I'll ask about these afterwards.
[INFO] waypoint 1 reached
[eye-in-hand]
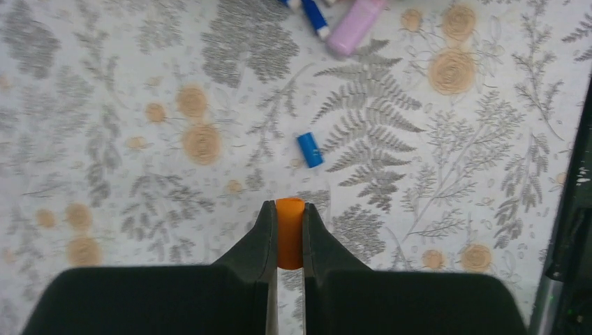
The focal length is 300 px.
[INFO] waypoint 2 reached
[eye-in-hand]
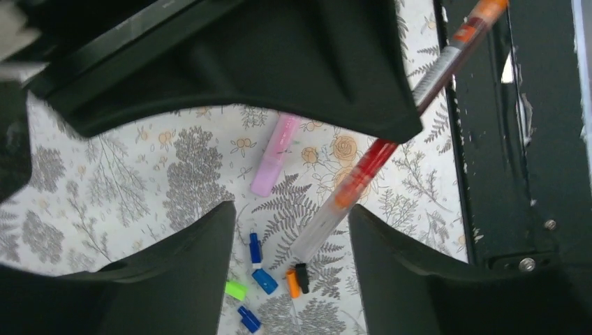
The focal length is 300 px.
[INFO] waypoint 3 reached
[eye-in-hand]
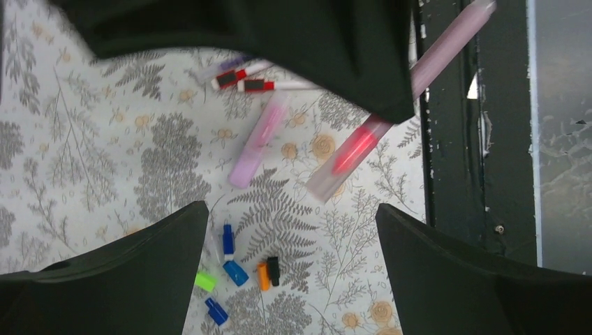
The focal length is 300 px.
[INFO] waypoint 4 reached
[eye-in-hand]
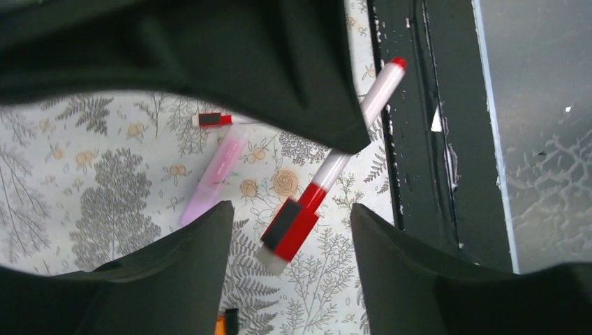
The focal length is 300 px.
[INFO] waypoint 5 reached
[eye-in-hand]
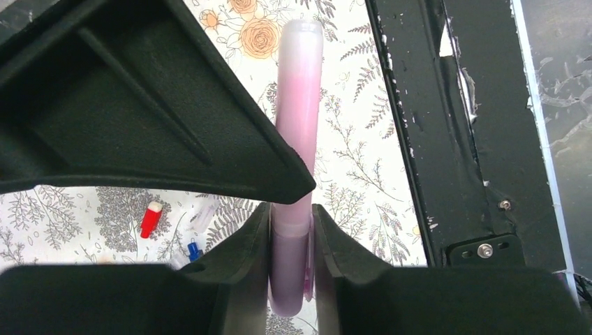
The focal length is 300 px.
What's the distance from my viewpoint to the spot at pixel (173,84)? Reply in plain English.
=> 9.0 centimeters.
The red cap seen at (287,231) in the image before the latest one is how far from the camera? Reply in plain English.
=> I'd say 12.3 centimeters.
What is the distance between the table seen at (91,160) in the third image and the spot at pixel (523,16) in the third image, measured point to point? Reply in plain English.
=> That's roughly 52.3 centimeters.
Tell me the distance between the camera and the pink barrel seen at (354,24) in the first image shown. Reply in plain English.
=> 24.7 centimeters.
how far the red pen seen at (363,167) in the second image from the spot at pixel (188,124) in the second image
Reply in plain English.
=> ~27.5 centimeters
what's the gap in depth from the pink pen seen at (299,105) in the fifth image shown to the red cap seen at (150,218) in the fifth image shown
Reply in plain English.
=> The gap is 20.2 centimeters.
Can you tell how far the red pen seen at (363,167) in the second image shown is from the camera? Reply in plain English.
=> The depth is 13.1 centimeters.
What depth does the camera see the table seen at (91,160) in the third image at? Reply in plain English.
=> Looks like 34.7 centimeters.
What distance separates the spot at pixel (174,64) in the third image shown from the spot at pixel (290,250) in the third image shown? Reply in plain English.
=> Just about 25.3 centimeters.
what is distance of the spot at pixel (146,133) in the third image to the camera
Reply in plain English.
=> Roughly 34.5 centimeters from the viewpoint.
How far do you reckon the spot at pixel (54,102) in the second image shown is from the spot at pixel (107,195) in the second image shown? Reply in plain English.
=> About 35.4 centimeters.
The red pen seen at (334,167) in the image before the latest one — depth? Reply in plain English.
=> 13.0 centimeters.
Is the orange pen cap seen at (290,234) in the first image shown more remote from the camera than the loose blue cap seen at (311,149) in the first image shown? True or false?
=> false
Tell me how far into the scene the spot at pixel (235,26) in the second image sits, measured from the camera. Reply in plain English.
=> It's about 8.6 centimeters away.
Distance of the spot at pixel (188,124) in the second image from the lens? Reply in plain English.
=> Its depth is about 35.1 centimeters.
